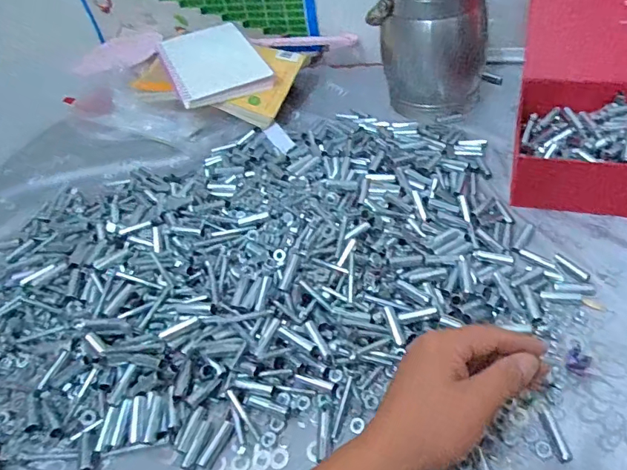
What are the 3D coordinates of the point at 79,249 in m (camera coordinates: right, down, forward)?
(-0.279, 0.015, 0.600)

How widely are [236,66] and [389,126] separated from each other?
0.27m

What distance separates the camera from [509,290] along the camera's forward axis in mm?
454

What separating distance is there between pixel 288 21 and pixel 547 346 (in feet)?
2.39

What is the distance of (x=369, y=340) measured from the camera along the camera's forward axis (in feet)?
1.49

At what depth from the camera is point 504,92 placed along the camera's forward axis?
724 mm

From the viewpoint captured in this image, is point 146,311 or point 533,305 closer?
point 533,305

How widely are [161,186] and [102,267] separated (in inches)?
6.74

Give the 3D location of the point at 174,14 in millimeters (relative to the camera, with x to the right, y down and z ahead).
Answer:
(-275, -443, 940)

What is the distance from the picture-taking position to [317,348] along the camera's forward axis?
0.45m

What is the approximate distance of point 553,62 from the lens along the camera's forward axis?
1.979 ft

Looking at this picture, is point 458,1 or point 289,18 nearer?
point 458,1

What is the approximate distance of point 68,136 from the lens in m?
0.80

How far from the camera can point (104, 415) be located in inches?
18.30

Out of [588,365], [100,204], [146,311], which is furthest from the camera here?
[100,204]

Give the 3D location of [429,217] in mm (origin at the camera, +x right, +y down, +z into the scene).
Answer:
(139, -21, 551)

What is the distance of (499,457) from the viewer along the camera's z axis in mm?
379

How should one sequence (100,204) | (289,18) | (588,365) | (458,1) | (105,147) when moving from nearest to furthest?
(588,365) < (458,1) < (100,204) < (105,147) < (289,18)

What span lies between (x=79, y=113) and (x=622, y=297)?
0.83m

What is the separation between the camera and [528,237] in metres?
0.52

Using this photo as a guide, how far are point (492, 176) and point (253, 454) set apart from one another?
0.42 m

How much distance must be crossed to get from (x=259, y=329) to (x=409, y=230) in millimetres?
194

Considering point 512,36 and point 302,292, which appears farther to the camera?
point 512,36
